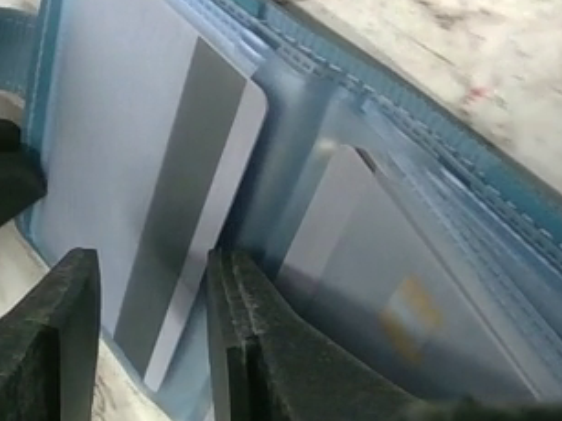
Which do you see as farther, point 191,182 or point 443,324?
point 191,182

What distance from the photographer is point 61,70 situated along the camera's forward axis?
17.1 cm

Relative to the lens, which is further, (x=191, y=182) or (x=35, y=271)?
(x=35, y=271)

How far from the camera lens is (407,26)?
0.117 meters

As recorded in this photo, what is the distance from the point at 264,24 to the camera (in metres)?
0.130

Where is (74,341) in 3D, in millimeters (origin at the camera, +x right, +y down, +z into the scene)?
(-28, 18, 106)

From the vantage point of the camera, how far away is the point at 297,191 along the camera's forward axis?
136 millimetres

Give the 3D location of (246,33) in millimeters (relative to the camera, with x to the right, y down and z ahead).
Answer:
(-6, -30, 132)

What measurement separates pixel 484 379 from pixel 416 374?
12 millimetres

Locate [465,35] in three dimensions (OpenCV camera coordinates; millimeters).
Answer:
(25, -24, 111)

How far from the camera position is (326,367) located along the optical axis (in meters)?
0.091

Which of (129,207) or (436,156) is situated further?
(129,207)

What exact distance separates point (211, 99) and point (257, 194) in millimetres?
19

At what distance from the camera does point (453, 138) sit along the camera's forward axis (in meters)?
0.115

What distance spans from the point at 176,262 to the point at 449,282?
2.44 inches

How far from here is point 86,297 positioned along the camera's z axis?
123mm

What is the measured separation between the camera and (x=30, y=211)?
0.198 m

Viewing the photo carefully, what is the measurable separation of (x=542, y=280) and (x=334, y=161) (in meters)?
0.036

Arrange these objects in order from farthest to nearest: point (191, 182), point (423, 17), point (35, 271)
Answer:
1. point (35, 271)
2. point (191, 182)
3. point (423, 17)

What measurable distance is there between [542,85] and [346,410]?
54 millimetres

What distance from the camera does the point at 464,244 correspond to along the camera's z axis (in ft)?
0.383

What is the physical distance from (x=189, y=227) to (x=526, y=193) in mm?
68

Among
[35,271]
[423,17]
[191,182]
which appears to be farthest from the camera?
[35,271]
